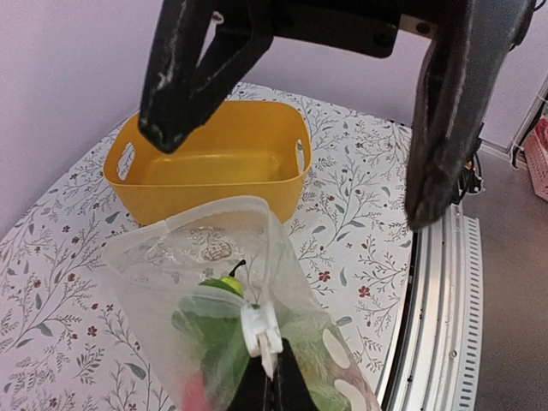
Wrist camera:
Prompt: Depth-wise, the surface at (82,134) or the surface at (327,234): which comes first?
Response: The surface at (327,234) is closest.

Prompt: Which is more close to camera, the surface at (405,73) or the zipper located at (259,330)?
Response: The zipper located at (259,330) is in front.

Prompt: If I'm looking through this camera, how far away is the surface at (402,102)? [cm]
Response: 71.3 centimetres or so.

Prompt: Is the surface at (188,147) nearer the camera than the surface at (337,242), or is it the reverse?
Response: The surface at (337,242).

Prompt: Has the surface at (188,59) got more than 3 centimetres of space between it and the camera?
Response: Yep

